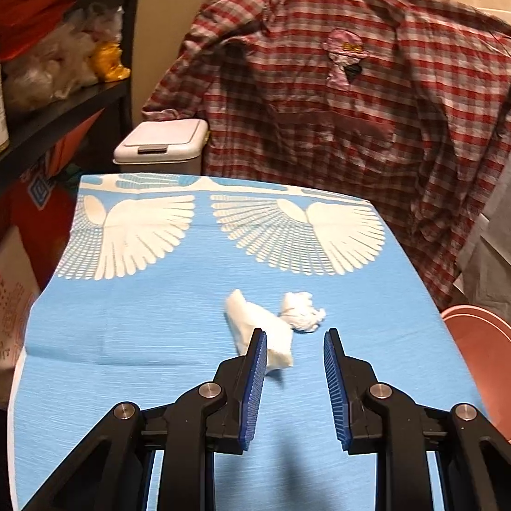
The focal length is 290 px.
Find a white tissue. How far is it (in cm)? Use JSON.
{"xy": [297, 311], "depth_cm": 27.4}
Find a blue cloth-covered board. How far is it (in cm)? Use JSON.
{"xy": [148, 334], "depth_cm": 23.8}
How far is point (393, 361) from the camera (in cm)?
26.7
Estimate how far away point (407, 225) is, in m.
0.68
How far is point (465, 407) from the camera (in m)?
0.06
